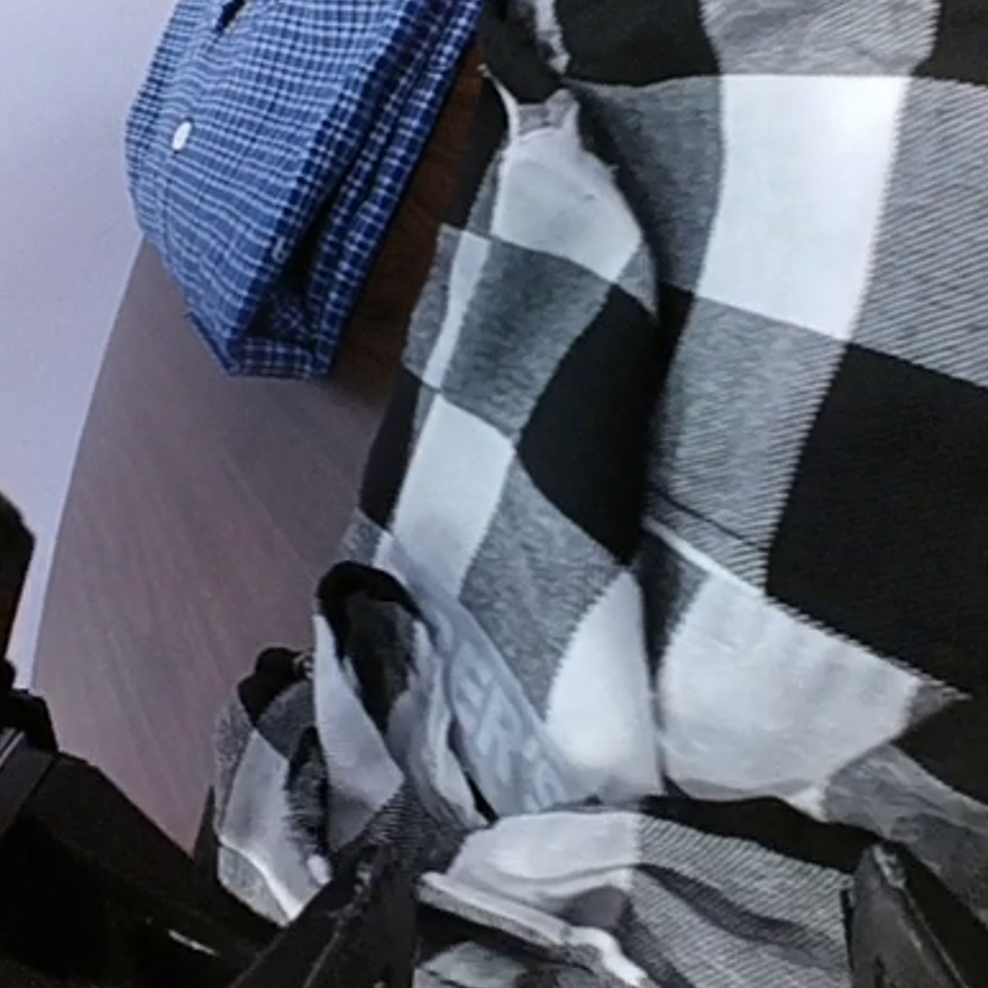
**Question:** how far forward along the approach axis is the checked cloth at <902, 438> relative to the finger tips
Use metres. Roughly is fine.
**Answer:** 0.04

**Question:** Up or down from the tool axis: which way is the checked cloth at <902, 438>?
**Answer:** up

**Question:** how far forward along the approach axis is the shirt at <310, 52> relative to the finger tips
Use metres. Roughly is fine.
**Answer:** 0.23

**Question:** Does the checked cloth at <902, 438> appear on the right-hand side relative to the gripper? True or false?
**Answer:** true

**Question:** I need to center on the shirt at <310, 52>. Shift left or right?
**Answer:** left

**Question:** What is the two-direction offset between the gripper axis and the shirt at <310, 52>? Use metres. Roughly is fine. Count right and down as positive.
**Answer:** [-0.11, -0.10]

